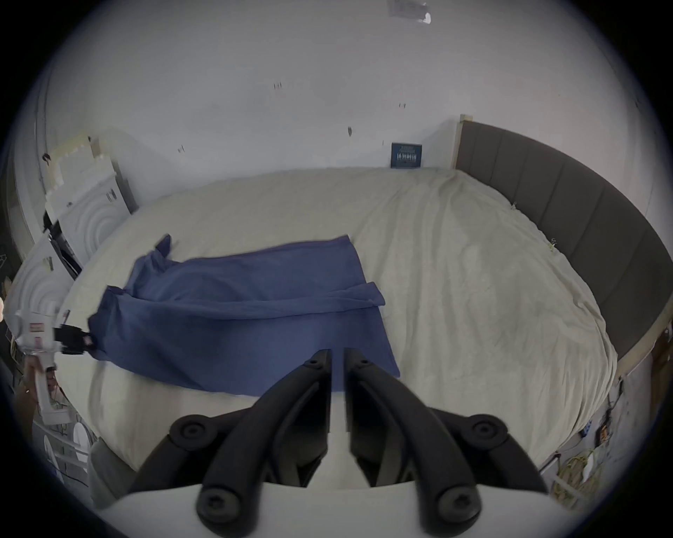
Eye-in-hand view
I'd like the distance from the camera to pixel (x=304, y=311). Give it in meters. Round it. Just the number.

0.30

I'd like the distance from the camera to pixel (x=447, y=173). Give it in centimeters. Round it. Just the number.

77

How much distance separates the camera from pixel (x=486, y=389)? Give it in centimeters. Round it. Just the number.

19

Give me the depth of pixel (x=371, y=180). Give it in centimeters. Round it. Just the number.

69

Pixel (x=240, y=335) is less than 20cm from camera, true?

nope

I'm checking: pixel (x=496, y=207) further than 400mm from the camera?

yep

